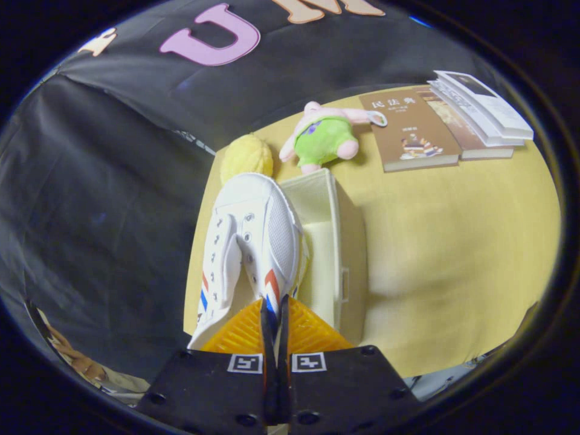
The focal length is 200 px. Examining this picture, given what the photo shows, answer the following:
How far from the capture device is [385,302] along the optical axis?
277mm

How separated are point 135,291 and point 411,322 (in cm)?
78.0

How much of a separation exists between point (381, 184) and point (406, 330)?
1.007 feet

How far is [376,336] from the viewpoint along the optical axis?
261 mm

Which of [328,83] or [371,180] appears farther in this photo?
[328,83]

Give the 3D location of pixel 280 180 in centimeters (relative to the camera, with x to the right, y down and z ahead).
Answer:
(-2.3, -10.8, 49.5)

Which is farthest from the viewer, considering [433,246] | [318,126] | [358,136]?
[358,136]

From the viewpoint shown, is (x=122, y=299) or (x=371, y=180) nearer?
(x=371, y=180)

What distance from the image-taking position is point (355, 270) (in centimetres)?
23.1

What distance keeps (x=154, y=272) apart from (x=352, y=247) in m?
0.678

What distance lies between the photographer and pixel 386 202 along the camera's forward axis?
0.334 meters

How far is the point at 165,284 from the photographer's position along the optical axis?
1.936 feet

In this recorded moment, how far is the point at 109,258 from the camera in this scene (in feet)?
1.408

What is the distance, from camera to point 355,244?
0.247 meters

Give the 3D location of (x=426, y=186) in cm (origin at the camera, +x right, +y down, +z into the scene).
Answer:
(25.2, -6.6, 29.7)

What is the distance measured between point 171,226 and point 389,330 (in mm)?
776

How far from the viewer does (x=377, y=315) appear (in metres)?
0.277

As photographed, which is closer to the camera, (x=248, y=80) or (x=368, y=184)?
(x=368, y=184)

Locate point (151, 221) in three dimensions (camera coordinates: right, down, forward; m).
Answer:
(-0.503, 0.011, 0.600)

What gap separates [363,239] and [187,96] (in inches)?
31.84

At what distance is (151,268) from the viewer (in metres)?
0.560

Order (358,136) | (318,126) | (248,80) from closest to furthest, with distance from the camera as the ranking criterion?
(318,126), (358,136), (248,80)

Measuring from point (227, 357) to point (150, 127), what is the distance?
0.943 metres
